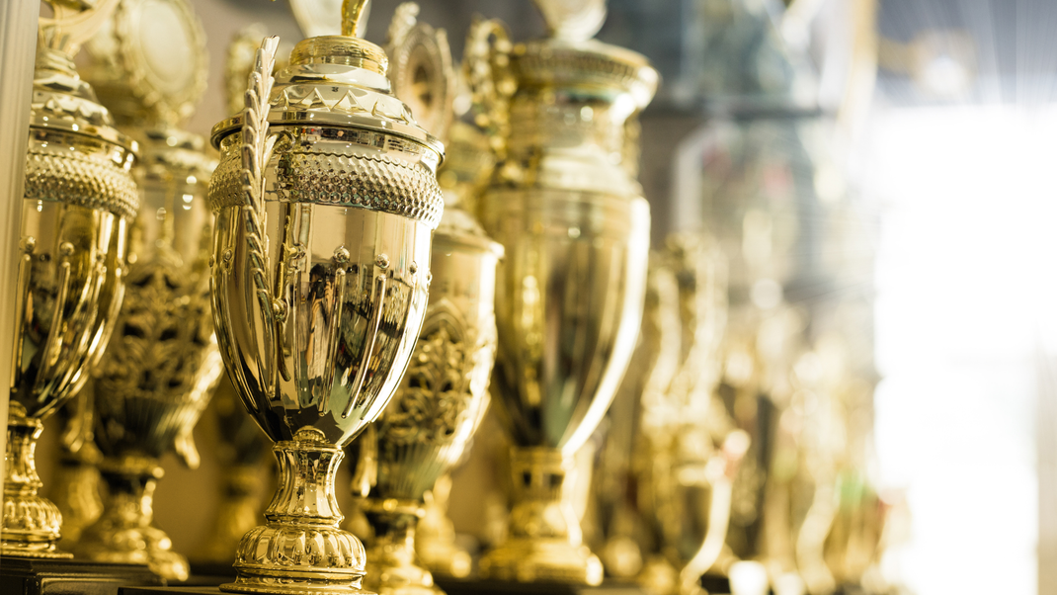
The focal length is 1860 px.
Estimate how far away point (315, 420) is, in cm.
97.8
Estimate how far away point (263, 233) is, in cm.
95.1
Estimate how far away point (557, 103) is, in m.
1.41
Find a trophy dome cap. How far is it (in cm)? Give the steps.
Location: (337, 92)
Opposite edges: (214, 126), (443, 145)
Apparent size = sqrt((443 - 214)^2 + (145 - 126)^2) = 230 px
Actual size ≈ 12.3 cm
Depth = focal length * actual size / apparent size = 1860 * 12.3 / 230 = 99.5 cm
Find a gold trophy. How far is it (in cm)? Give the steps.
Location: (154, 357)
Opposite edges: (129, 560), (183, 132)
Apparent size = sqrt((183 - 129)^2 + (560 - 132)^2) = 431 px
Actual size ≈ 27.3 cm
Depth = focal length * actual size / apparent size = 1860 * 27.3 / 431 = 117.8 cm
